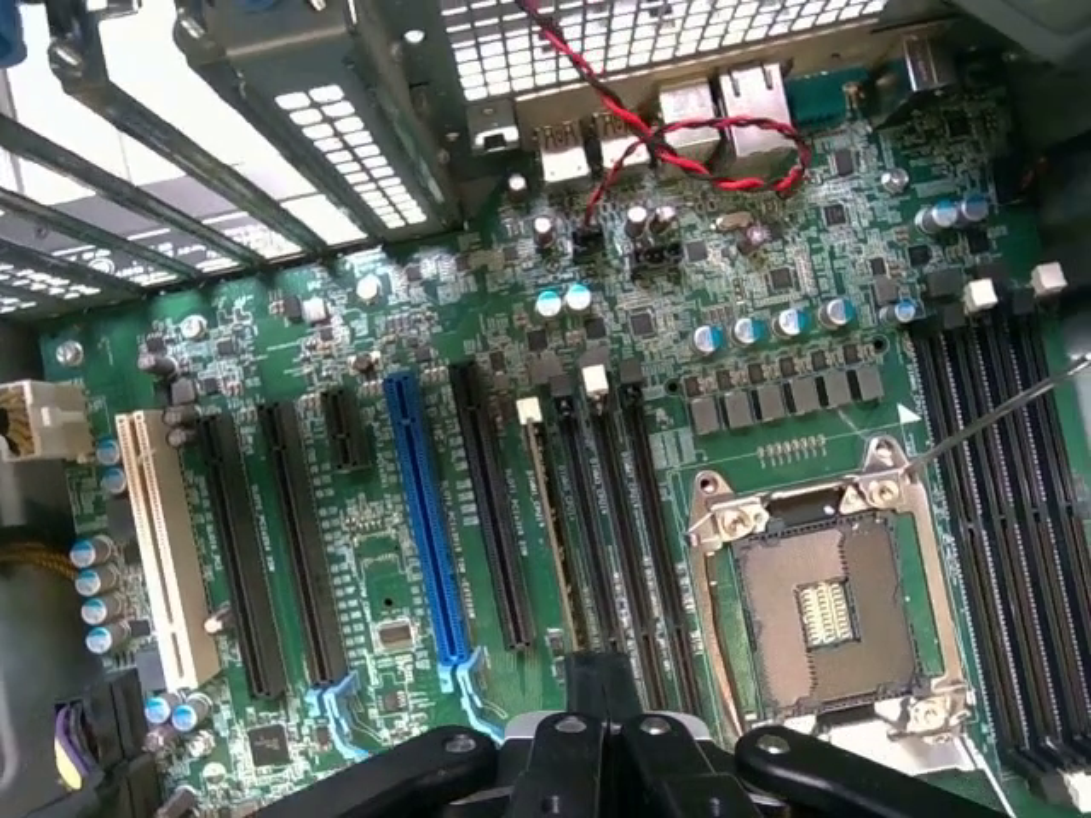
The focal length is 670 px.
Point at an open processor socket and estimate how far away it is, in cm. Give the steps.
Position in the image: (822, 597)
Opposite edges: (706, 643), (947, 595)
Size in pixels = sqrt((947 - 706)^2 + (643 - 595)^2) = 246 px
Actual size ≈ 7.7 cm
Distance from the camera = focal length * actual size / size in pixels = 670 * 7.7 / 246 = 21.0 cm
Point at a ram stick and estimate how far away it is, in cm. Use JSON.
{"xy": [549, 530], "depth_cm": 20.8}
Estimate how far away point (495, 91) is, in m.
0.175
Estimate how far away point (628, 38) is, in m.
0.162
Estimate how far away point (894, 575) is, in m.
0.209
